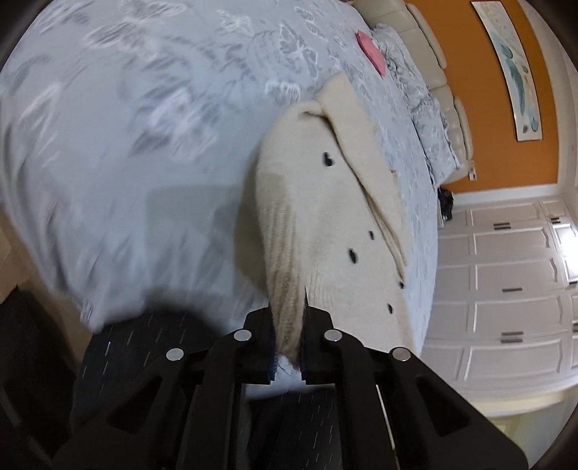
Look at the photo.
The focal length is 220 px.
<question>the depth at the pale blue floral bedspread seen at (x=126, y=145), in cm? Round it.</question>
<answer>roughly 14 centimetres</answer>
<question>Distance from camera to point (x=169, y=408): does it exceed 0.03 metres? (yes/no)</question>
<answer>yes</answer>
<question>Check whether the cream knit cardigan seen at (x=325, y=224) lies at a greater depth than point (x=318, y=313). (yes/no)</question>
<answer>yes</answer>
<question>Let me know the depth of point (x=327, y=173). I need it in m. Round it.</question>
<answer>roughly 0.26 metres</answer>
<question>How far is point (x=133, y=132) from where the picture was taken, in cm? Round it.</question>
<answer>roughly 14 centimetres</answer>
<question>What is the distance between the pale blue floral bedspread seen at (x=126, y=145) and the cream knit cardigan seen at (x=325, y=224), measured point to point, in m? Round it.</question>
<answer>roughly 0.21 metres</answer>
